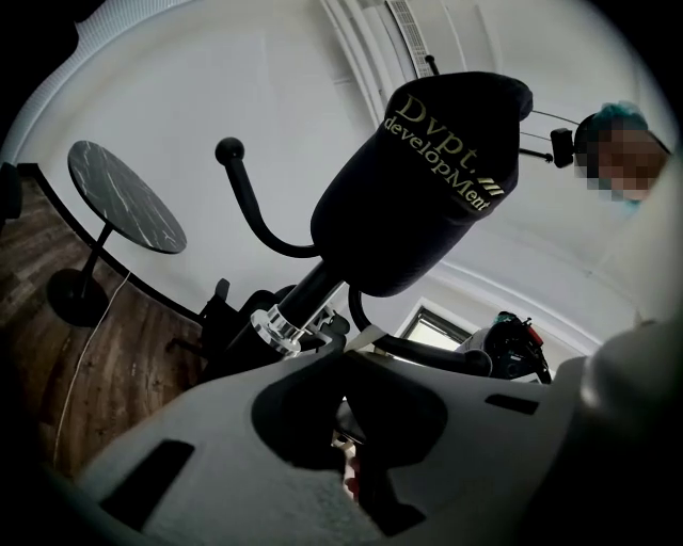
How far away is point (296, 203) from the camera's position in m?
1.473

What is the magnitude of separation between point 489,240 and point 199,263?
3140 millimetres

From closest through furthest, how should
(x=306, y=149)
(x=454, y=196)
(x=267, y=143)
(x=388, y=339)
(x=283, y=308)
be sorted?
(x=454, y=196) → (x=388, y=339) → (x=283, y=308) → (x=267, y=143) → (x=306, y=149)

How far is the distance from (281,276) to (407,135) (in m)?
1.762

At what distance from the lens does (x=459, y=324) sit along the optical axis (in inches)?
62.01

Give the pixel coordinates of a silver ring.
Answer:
(283, 321)

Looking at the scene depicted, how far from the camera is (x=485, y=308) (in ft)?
4.753

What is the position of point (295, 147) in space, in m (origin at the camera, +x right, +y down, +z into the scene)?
(-0.425, -1.127, 1.220)

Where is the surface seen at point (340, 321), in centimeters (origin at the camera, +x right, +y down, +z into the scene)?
(-0.9, 45.3, 141.6)

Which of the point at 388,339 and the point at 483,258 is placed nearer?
the point at 388,339

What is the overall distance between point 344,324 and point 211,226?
142.4 centimetres

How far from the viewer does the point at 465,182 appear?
0.228ft

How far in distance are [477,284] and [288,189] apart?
2.013 metres

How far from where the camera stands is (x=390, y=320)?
1.736m

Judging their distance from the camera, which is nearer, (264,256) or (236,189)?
(236,189)

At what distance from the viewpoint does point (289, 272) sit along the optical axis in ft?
5.698

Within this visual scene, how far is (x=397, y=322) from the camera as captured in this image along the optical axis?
170.5cm

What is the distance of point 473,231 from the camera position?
69.38 inches
